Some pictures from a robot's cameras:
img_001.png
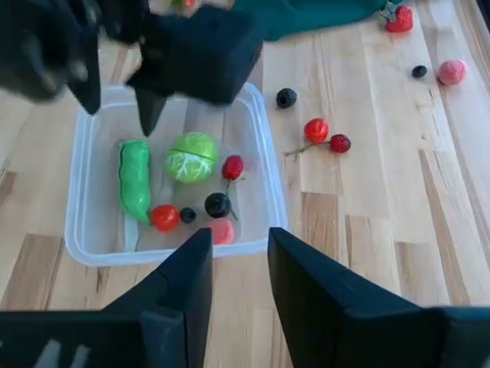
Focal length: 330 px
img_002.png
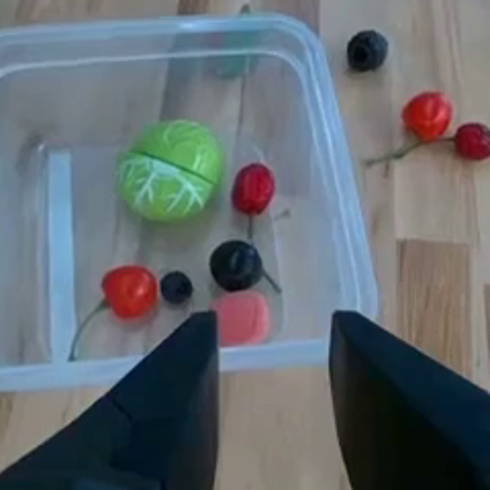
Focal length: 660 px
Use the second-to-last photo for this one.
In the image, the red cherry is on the right.
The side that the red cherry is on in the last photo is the right.
